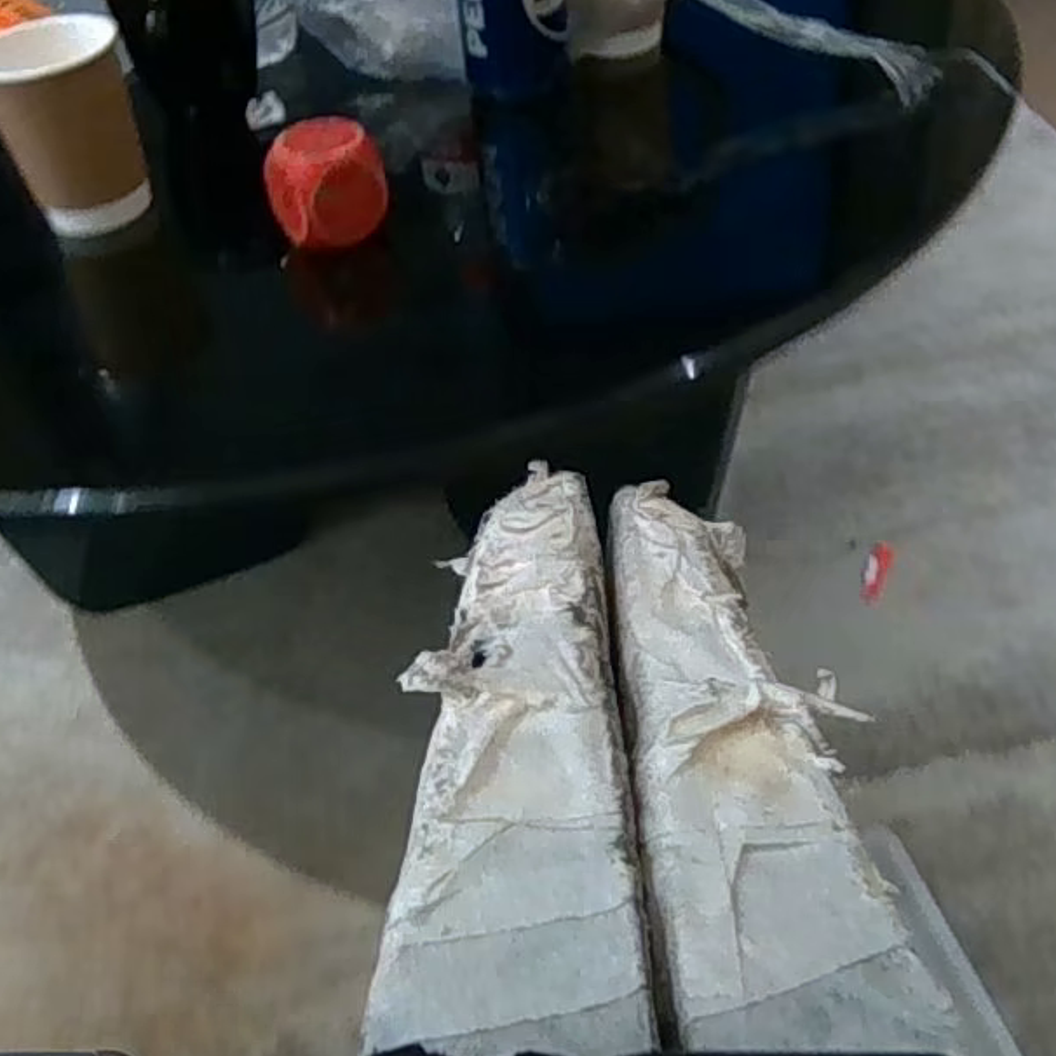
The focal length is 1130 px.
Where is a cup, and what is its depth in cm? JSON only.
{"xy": [44, 70], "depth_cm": 56.3}
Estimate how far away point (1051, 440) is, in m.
1.041
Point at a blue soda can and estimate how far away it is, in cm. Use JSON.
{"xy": [507, 47], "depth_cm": 67.1}
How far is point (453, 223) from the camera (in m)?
0.600
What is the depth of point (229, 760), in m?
0.899
